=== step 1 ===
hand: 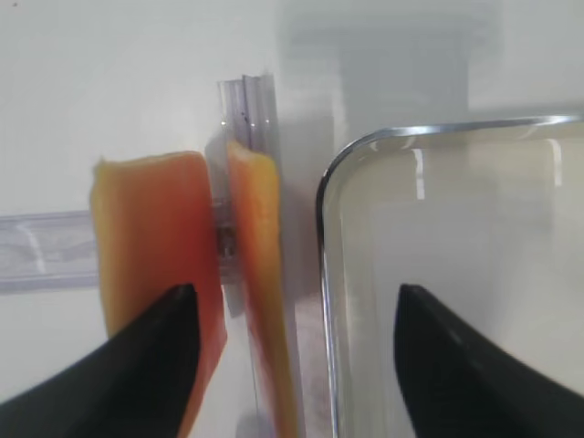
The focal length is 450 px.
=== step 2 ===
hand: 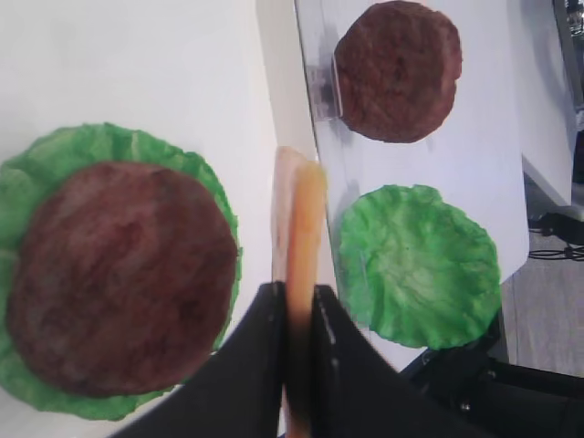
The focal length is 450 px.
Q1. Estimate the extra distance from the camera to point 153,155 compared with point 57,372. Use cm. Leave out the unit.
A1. 4.6

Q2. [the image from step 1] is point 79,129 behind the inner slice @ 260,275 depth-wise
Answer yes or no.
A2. yes

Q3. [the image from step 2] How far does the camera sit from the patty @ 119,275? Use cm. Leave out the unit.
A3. 16.9

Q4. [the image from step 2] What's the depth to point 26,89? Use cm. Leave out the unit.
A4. 18.7

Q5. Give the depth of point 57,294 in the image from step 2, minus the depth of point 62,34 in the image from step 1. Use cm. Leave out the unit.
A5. -2.8

